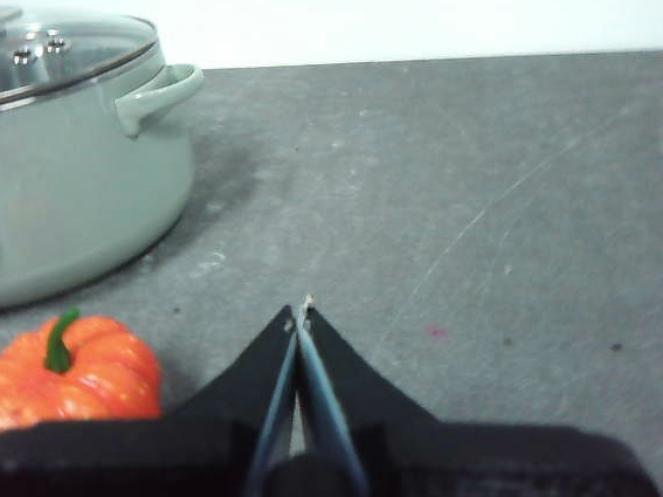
the pot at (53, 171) horizontal side vs hand	left
left/right shift for the orange pumpkin	left by 10 cm
fingers to the pot forward along the approach axis	18 cm
distance from camera to the orange pumpkin	23 cm
